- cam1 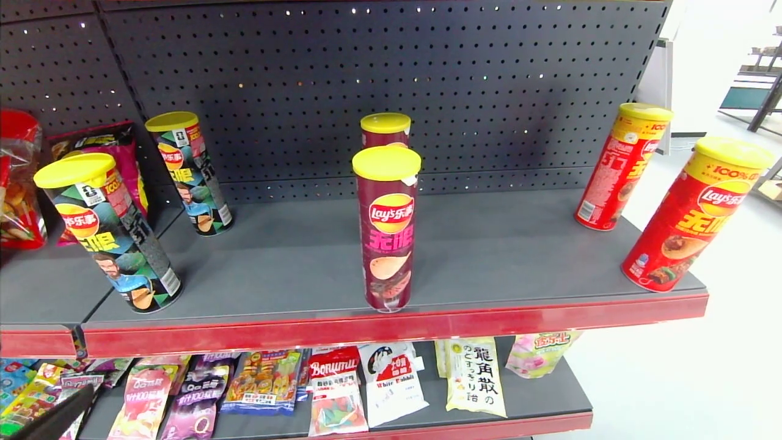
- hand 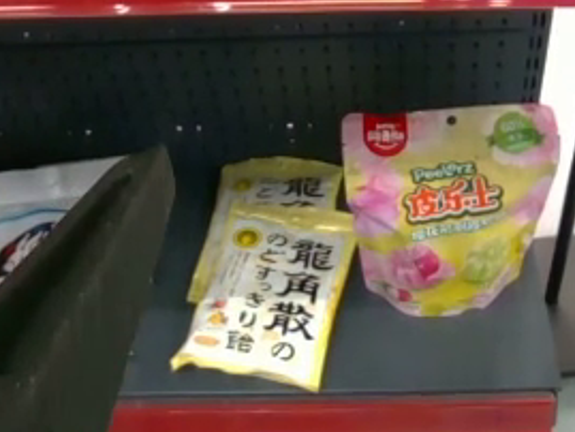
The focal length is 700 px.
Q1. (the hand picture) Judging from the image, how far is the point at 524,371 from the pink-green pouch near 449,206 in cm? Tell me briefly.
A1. 16.6 cm

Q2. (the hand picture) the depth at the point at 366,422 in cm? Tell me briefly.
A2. It's 60.9 cm away.

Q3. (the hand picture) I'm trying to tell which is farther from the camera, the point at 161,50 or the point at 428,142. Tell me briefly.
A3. Looks like the point at 161,50.

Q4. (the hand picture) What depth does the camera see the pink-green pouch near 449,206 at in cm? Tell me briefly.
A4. 57.0 cm or so.

